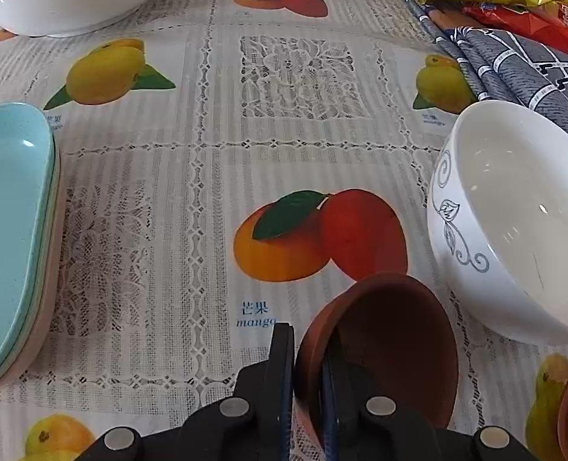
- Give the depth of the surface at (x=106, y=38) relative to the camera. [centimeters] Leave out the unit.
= 23.3
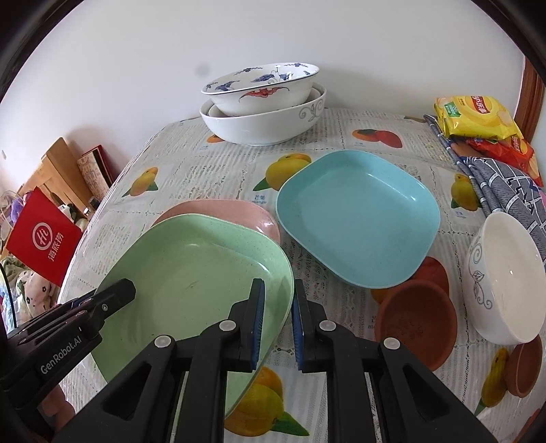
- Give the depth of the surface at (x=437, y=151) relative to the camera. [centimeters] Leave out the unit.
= 25.6
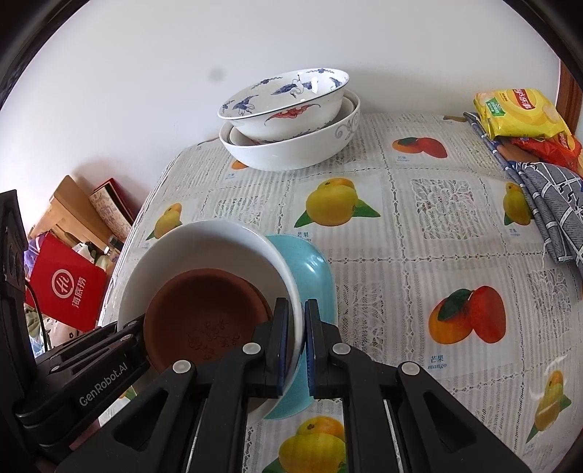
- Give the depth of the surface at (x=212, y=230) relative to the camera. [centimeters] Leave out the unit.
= 13.2
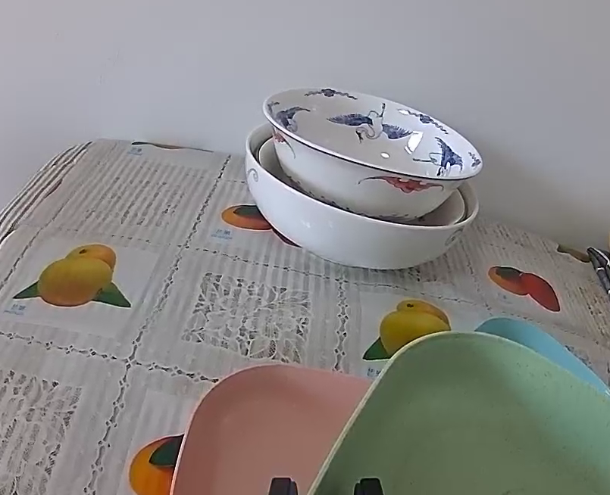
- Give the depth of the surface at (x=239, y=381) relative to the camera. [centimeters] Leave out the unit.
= 23.1
